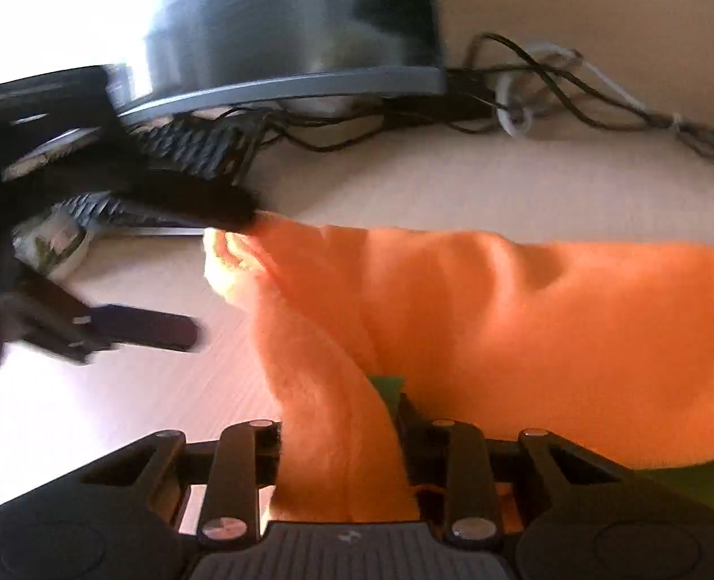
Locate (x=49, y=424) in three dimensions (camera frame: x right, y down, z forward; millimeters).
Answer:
(-216, 93, 231)

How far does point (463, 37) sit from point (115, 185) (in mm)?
397

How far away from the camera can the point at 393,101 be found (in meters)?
0.41

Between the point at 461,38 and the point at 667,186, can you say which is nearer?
the point at 667,186

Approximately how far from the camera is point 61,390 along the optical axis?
0.25m

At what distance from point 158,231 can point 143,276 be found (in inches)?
1.75

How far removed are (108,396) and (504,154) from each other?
0.35 metres

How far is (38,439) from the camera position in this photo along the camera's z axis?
22.4 cm

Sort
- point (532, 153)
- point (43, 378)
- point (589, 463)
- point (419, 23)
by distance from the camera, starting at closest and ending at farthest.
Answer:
point (589, 463) < point (419, 23) < point (43, 378) < point (532, 153)

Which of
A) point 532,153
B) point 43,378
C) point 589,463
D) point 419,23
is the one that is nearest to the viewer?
point 589,463

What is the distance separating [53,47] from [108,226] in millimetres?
254

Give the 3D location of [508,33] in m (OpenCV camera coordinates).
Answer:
(0.149, -0.253, 0.345)

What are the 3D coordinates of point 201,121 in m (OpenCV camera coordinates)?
(-0.159, -0.175, 0.396)

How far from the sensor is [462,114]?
38.2 centimetres

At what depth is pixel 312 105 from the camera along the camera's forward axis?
0.45 metres

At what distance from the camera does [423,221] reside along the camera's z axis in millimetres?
293

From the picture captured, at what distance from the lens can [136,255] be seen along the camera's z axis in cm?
34.7

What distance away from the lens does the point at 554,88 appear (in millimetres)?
303

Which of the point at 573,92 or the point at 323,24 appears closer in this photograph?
the point at 323,24

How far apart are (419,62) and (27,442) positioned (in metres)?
0.37

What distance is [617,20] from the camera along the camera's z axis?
0.28m

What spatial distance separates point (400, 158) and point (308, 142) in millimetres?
111

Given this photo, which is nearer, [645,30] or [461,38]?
[645,30]
